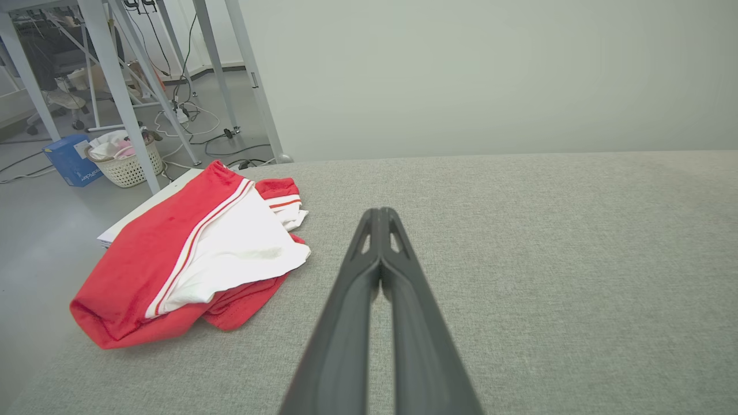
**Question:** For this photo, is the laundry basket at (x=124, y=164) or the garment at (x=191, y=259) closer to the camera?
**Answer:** garment

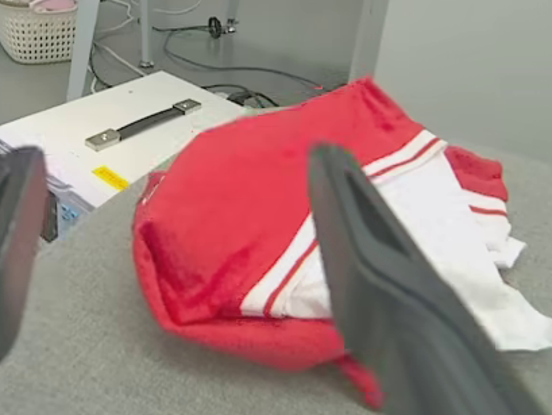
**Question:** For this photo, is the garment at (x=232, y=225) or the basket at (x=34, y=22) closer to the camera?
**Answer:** garment

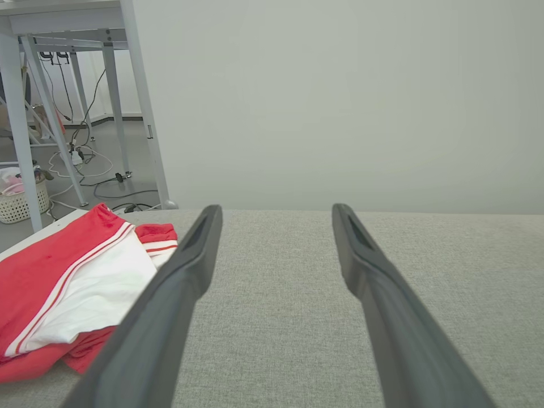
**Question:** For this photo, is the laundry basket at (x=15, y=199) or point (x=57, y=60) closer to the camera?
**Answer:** laundry basket at (x=15, y=199)

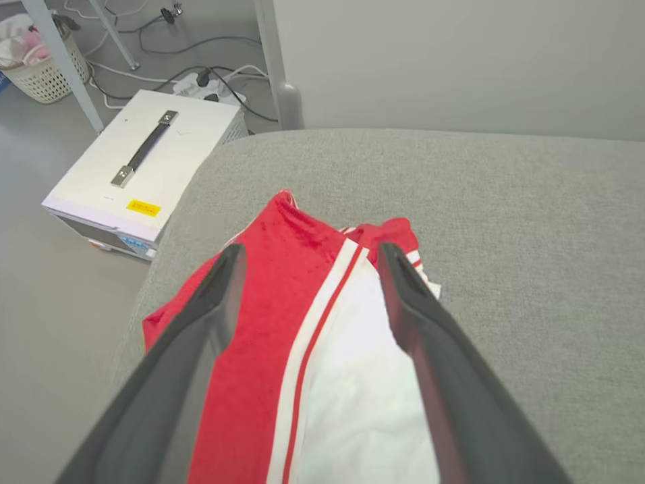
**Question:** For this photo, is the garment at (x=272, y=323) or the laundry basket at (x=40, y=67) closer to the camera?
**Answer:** garment

